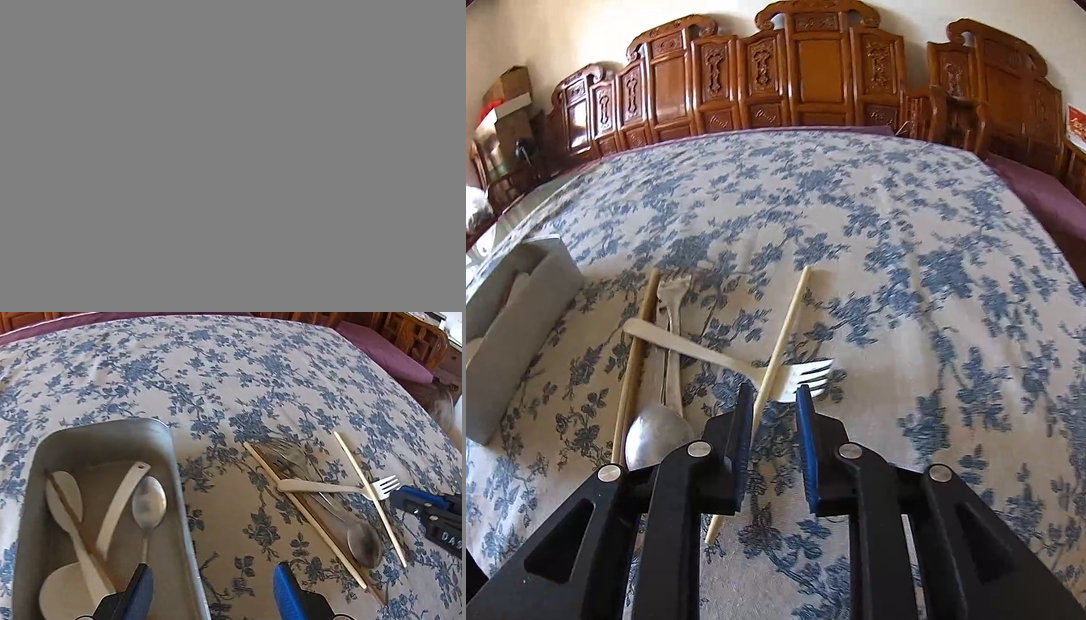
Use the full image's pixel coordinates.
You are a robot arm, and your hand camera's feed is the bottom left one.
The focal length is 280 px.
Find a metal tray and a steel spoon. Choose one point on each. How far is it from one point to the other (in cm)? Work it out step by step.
Metal tray: pixel (173, 553), depth ≈ 22.2 cm
Steel spoon: pixel (149, 503), depth ≈ 23.5 cm
Offset across the image ≈ 4.6 cm
Depth offset = 23.5 − 22.2 = 1.3 cm
Distance = √(offset across the image² + depth offset²) = √(4.6² + 1.3²) = 4.8 cm
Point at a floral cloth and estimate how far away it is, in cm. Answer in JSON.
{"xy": [215, 380], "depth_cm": 38.2}
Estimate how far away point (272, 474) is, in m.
0.28
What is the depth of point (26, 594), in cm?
14.7
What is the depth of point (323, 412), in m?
0.37
